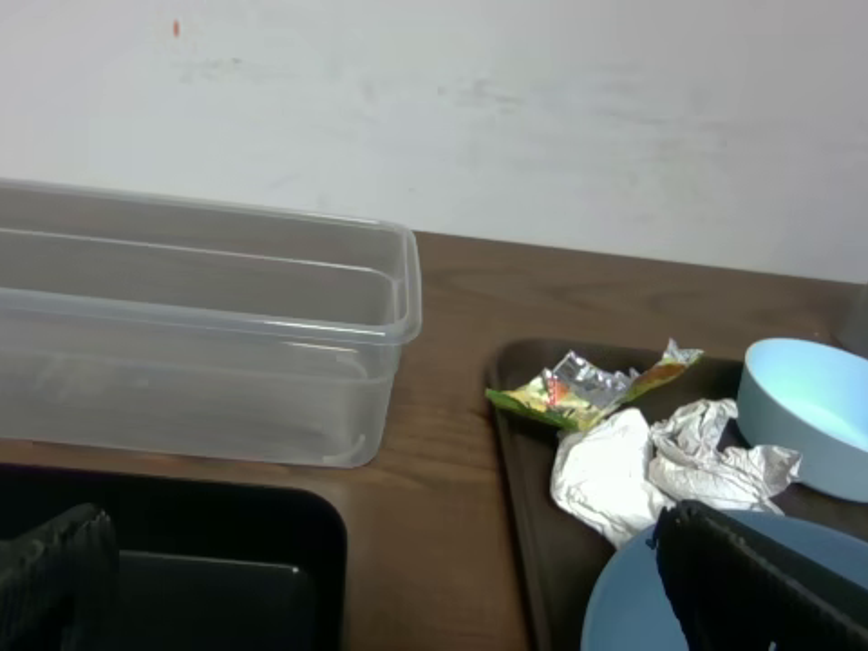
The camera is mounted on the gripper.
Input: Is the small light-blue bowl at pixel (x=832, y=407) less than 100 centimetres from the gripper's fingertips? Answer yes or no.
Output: Yes.
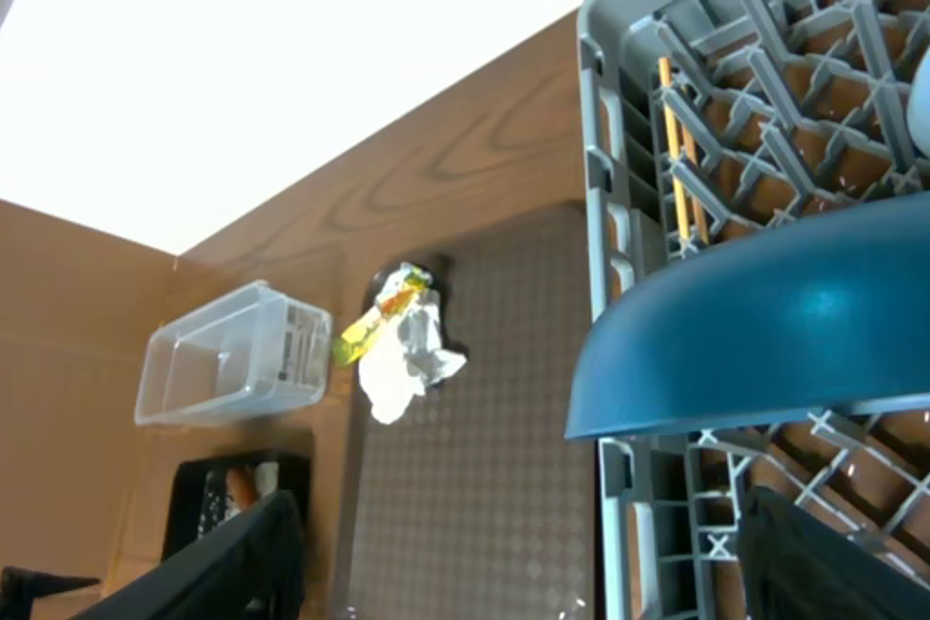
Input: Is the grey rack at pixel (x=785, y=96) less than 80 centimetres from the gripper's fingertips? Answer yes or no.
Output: Yes.
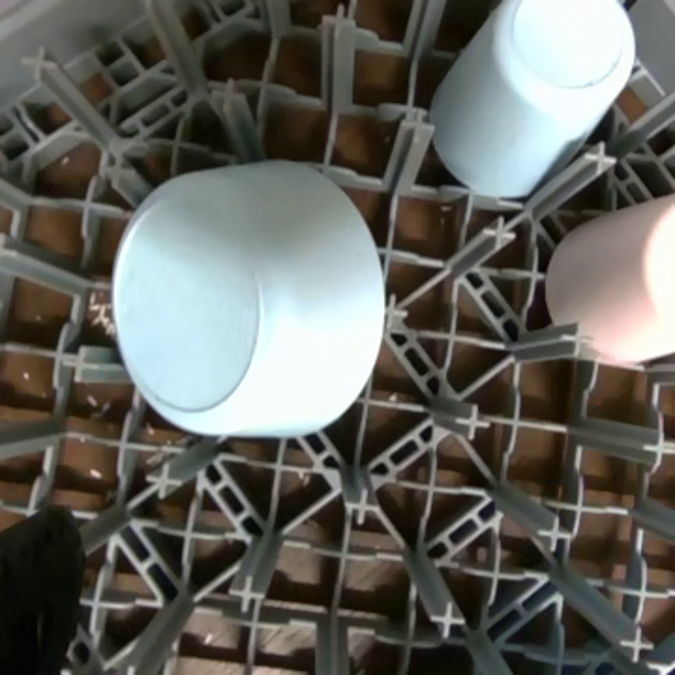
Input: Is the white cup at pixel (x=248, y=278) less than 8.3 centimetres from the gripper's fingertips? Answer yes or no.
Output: No.
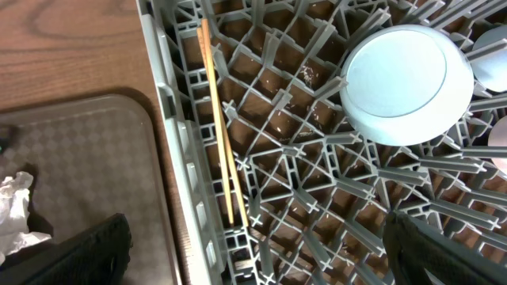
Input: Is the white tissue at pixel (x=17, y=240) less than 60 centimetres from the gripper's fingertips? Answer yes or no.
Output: Yes.
